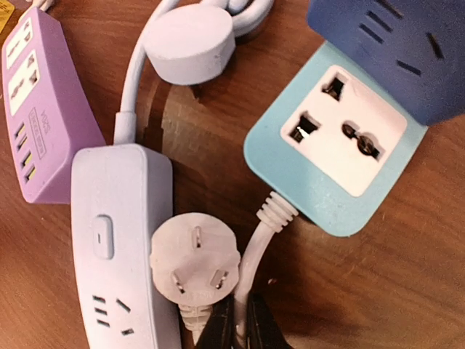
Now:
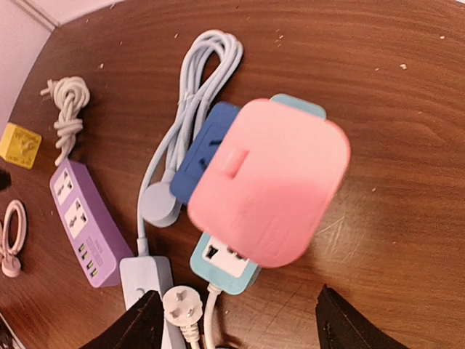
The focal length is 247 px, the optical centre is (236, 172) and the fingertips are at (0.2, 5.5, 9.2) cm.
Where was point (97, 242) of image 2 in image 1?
[45, 114]
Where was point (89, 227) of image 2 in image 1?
[39, 90]
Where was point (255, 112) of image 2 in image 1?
out of view
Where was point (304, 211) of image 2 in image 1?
out of view
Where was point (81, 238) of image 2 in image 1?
[22, 112]
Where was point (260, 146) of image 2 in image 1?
out of view
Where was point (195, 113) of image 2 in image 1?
out of view
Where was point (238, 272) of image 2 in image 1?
[359, 184]
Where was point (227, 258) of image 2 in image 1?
[338, 148]
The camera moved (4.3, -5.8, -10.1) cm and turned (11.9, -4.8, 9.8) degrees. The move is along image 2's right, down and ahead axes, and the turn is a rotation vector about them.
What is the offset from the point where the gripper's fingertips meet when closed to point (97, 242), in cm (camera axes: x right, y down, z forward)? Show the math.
Same point in image 1: (45, 114)
Lens distortion: too large to triangulate
Estimated depth ≈ 21.1 cm
Right of the camera ≈ -13.7 cm
Down from the camera ≈ 6.9 cm
From the fingertips = (right, down, depth) - fingertips = (-13.7, 6.9, 21.1) - (0.2, 5.5, 9.2) = (-13.9, 1.4, 11.9) cm
Would the fingertips close on that exact spot? no
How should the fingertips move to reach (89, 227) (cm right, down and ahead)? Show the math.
Same point in image 1: (39, 90)
Lens distortion: too large to triangulate
Estimated depth ≈ 21.8 cm
Right of the camera ≈ -15.0 cm
Down from the camera ≈ 5.6 cm
From the fingertips = (right, down, depth) - fingertips = (-15.0, 5.6, 21.8) - (0.2, 5.5, 9.2) = (-15.2, 0.1, 12.6) cm
Would the fingertips close on that exact spot? no
